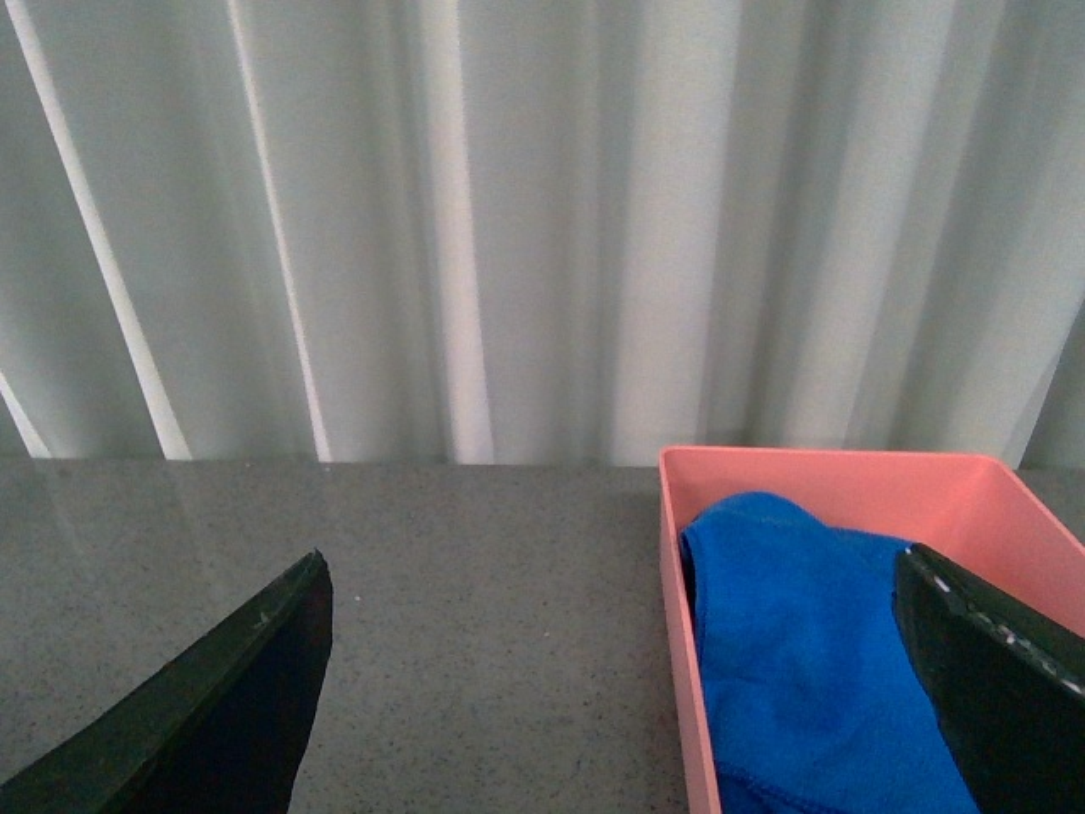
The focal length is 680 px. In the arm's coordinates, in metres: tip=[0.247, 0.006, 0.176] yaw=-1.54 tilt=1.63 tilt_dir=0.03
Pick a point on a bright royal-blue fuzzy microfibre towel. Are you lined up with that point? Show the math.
Bright royal-blue fuzzy microfibre towel: at (814, 652)
Going straight down, the gripper lands: below the image
Offset right in the image ≈ 0.133 m
Offset up in the image ≈ 0.187 m
Image right, in the arm's axes = (cos(yaw), sin(yaw)) = (cos(-1.54), sin(-1.54)) = (0.031, -1.000)
Image up, in the arm's axes = (-sin(yaw), cos(yaw)) = (1.000, 0.031)
Move = offset right × image right + offset up × image up = 0.133 × (0.031, -1.000) + 0.187 × (1.000, 0.031) = (0.191, -0.127) m
New position = tip + move = (0.247, 0.006) + (0.191, -0.127) = (0.438, -0.121) m
Distance to move = √(0.191² + (-0.127)²) = 0.229 m
Lined up (within 0.02 m)? 0.229 ≥ 0.02, so no
